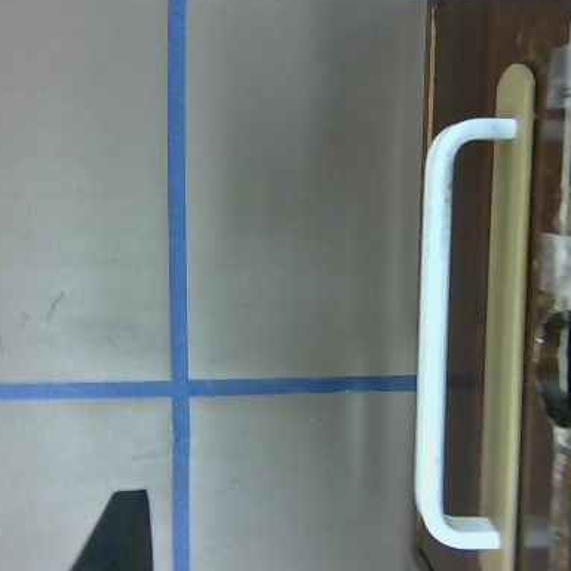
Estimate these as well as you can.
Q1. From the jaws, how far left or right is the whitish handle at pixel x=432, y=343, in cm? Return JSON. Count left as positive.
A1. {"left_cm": -3.6}

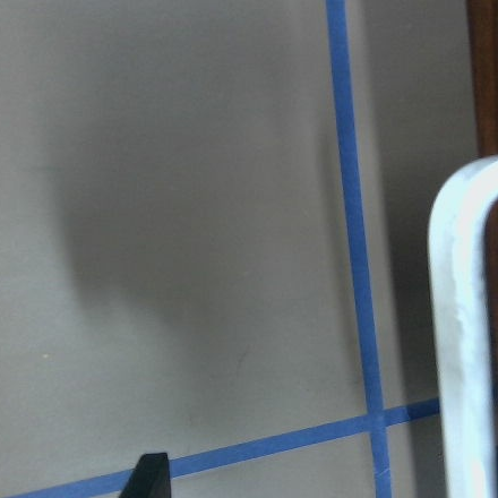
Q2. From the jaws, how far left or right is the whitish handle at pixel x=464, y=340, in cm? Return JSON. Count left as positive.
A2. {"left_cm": -3.3}

